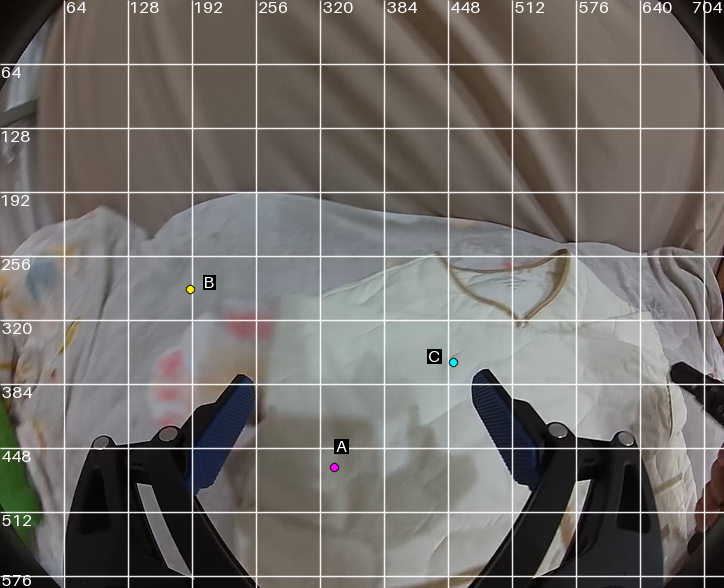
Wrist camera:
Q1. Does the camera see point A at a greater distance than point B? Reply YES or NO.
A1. NO

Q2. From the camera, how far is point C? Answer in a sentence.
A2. The camera's distance to point C comes out to 24.2cm.

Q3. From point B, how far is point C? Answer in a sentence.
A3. In the real scene, point B and point C are separated by 31.2cm, point to point.

